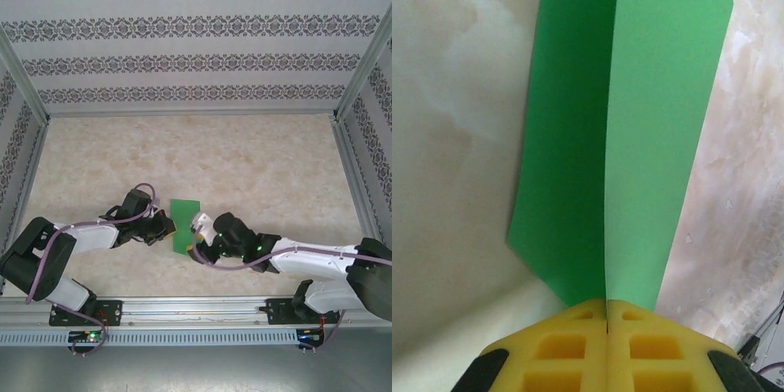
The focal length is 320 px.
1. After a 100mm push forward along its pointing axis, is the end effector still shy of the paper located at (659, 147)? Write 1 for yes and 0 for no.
0
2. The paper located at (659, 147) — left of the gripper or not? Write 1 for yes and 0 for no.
0
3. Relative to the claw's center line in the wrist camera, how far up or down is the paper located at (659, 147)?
Moving 33mm up aligns it.
